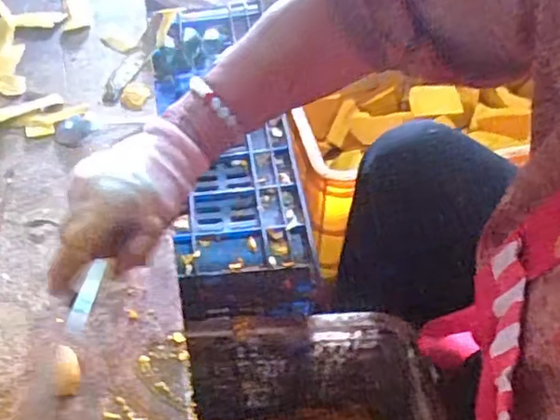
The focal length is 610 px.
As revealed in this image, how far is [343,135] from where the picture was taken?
3.565ft

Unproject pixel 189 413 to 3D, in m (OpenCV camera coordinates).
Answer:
(-0.069, 0.155, 0.446)

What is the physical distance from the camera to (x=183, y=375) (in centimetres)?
46.5

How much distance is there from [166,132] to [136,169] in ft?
0.13

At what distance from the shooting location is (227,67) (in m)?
0.45

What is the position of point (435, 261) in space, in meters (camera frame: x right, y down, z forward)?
(0.167, 0.061, 0.707)

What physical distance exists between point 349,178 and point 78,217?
41.8cm

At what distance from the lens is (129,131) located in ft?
2.15

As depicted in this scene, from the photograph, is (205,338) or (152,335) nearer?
(152,335)

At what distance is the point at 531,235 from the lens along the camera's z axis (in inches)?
11.73

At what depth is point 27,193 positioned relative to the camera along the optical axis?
1.915 ft

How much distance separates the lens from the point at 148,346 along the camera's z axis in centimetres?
48.0

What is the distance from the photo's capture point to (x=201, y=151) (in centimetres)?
45.2

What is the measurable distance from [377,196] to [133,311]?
30.9cm

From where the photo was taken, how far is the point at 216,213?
65.8 cm

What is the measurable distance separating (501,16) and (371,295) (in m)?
0.47

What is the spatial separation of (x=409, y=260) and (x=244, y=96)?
0.35 metres

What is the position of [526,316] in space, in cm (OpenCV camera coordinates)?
(10.8, 4.9, 28.8)

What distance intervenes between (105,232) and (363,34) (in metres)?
0.22
